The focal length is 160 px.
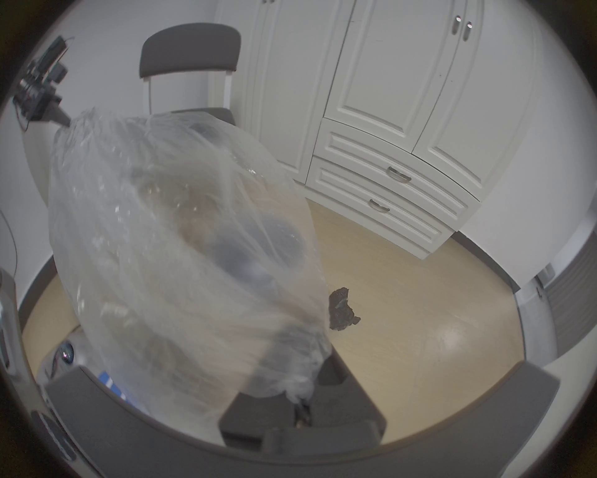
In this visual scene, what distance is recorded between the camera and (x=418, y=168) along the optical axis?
530 millimetres

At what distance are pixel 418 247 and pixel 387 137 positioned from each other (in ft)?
1.894

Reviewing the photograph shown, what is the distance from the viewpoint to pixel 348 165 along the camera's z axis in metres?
0.675

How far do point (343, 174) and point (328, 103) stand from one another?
323 millimetres

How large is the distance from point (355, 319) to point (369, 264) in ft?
1.105

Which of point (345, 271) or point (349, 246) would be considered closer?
point (345, 271)

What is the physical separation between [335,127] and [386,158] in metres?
0.252

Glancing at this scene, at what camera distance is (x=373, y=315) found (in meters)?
0.530

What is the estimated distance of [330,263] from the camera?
2.133ft

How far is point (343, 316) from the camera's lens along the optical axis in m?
0.365

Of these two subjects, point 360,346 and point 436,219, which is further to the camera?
point 436,219

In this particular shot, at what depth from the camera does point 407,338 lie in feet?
1.586

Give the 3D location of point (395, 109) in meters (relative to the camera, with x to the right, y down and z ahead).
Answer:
(0.362, -0.488, 0.445)

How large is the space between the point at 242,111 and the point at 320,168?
55.3 cm

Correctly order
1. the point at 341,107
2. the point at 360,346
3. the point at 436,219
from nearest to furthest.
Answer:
the point at 360,346 → the point at 341,107 → the point at 436,219

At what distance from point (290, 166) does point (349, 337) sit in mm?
829

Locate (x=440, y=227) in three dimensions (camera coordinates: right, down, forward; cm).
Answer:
(67.3, -5.5, 61.8)

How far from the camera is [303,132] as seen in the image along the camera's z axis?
67.4 cm

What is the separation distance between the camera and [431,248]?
0.698 metres

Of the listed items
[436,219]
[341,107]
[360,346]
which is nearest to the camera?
[360,346]

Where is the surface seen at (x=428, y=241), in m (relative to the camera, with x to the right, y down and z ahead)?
(0.659, 0.013, 0.692)

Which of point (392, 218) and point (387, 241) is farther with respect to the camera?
point (387, 241)

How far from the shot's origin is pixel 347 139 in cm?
60.4
